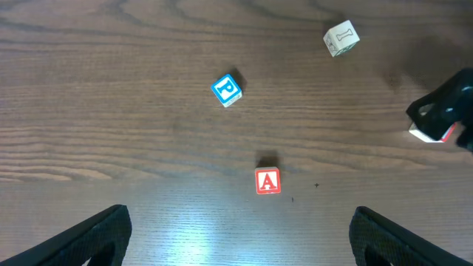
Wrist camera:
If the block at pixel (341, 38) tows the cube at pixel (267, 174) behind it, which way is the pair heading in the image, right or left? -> Right
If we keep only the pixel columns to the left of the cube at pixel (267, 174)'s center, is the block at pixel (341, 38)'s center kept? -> No
